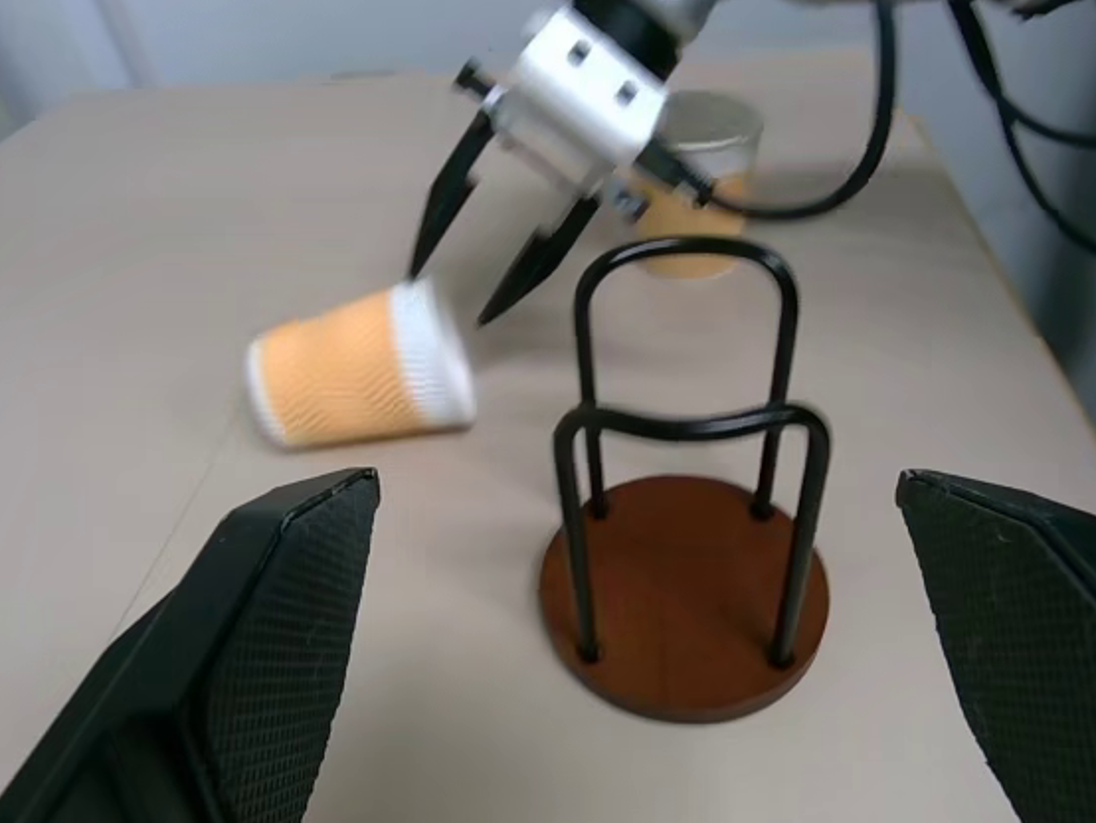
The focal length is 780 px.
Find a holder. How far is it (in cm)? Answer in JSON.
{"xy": [703, 628], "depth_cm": 25.7}
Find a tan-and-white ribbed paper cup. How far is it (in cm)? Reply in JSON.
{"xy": [368, 370], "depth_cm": 32.8}
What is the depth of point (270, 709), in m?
0.069
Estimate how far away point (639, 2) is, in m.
0.278
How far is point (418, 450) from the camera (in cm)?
34.9
